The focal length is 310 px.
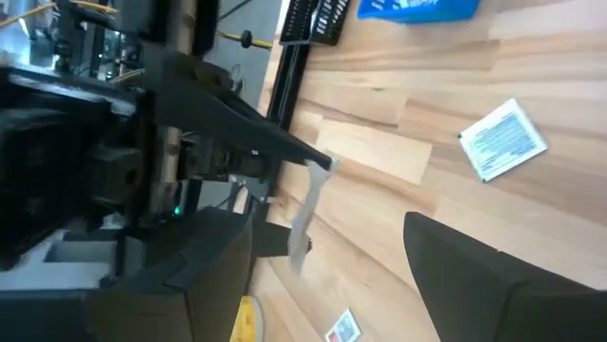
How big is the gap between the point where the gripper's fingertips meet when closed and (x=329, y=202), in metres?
0.32

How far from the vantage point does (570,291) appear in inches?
2.22

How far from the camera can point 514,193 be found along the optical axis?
0.23m

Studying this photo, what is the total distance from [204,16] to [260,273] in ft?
1.62

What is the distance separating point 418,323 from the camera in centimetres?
27.9

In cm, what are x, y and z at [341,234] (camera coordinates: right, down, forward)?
(5.2, 7.8, 39.1)

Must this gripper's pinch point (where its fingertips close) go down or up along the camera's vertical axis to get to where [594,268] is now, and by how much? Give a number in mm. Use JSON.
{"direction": "down", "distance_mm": 39}

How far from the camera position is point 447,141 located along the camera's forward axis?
0.922 feet

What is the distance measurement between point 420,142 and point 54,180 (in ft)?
0.94

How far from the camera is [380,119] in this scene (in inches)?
14.15

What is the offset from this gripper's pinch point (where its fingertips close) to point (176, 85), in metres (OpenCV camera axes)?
(-0.060, -0.053, 0.014)

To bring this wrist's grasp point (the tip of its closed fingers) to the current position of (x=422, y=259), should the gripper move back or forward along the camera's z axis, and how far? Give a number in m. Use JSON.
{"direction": "back", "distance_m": 0.017}

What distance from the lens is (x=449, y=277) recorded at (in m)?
0.08

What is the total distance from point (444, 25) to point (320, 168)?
26.0 cm

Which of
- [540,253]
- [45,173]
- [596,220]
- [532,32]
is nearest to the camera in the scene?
[45,173]

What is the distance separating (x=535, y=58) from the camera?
22.7 cm

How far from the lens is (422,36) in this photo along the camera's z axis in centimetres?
32.2

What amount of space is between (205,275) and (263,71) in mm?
3201

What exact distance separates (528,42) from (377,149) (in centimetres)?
16.9

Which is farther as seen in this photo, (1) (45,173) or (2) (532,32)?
(2) (532,32)

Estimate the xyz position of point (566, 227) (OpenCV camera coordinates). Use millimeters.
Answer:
(173, 35, 197)

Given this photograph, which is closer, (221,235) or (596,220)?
(221,235)

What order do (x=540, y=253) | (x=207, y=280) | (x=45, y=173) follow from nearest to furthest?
(x=207, y=280) → (x=45, y=173) → (x=540, y=253)

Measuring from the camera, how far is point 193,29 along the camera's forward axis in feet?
0.53

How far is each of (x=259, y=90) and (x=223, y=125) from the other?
10.116 ft

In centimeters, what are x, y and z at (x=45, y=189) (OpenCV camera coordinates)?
(-9.5, 0.6, 11.4)

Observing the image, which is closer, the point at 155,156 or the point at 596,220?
the point at 155,156
